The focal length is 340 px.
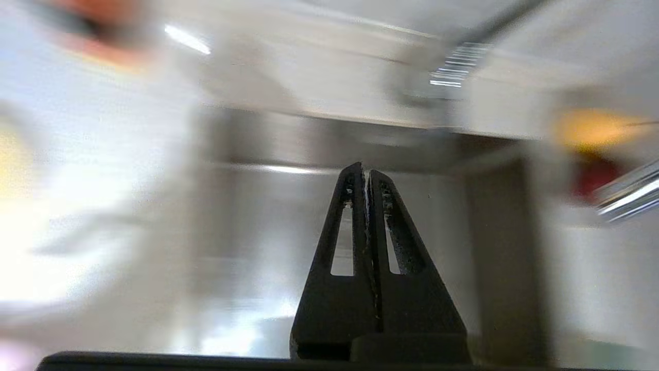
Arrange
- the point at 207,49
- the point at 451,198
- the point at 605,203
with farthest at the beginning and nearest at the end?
the point at 451,198 > the point at 605,203 > the point at 207,49

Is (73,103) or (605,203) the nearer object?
(73,103)

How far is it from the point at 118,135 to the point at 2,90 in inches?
3.56

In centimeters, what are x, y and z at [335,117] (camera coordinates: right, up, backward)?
(0.4, 9.0, -42.3)

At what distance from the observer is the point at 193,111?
0.350m

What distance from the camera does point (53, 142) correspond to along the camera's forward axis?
29.3cm

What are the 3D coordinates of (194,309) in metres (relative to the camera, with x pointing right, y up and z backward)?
(-0.131, -0.114, -0.315)

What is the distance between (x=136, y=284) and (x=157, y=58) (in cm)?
22.4

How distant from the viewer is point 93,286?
0.286 m

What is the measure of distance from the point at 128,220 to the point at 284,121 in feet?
0.629

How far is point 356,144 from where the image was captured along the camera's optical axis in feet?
1.470

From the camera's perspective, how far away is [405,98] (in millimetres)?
465

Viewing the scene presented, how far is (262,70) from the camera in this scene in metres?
0.390

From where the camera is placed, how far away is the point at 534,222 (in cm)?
54.3

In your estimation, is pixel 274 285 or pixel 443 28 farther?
pixel 274 285

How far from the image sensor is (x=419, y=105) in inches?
18.75

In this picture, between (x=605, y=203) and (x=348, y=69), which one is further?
(x=605, y=203)

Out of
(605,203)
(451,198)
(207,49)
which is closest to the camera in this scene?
(207,49)

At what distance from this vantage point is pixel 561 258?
53.3 cm

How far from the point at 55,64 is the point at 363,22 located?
31.0 centimetres

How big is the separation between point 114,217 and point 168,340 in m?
0.122

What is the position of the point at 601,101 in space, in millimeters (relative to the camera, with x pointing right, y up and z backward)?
(450, 146, -565)

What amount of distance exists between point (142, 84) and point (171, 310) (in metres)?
0.222
